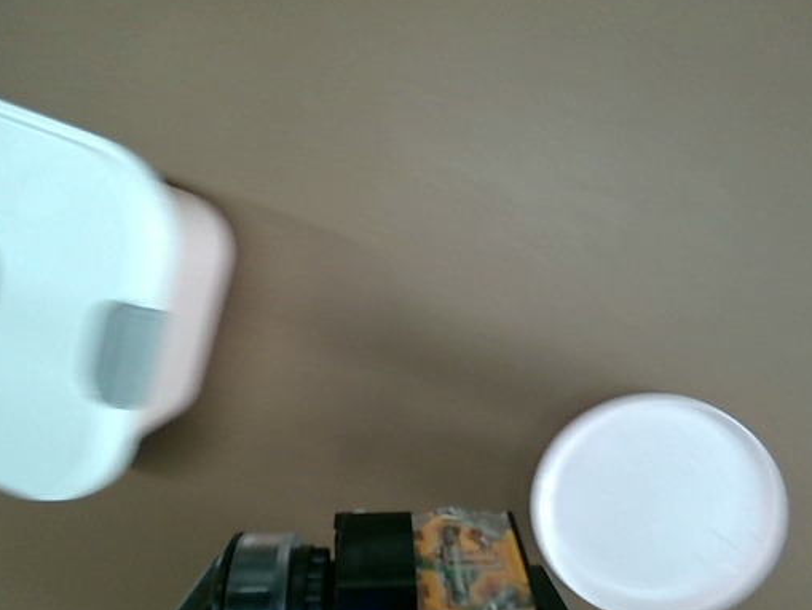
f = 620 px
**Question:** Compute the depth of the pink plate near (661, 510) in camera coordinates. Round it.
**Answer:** roughly 49 centimetres

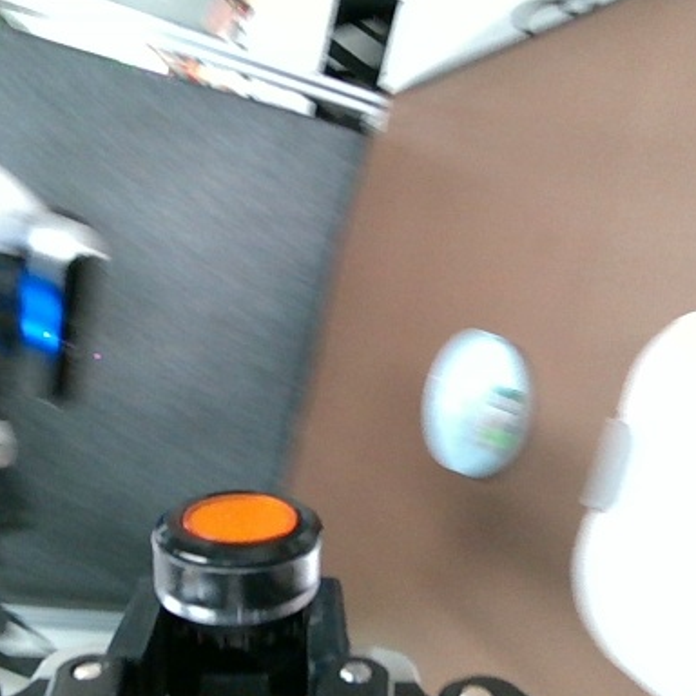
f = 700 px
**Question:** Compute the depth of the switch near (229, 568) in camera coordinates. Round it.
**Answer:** roughly 13 centimetres

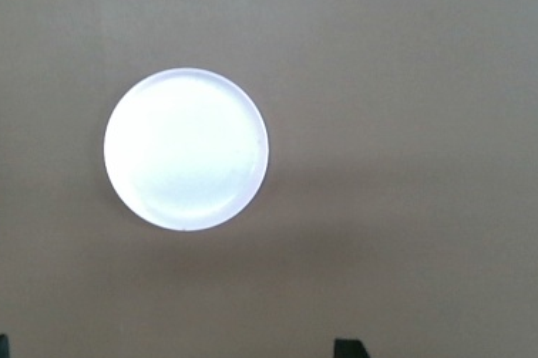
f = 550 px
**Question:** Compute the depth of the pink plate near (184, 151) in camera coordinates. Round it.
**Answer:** roughly 64 centimetres

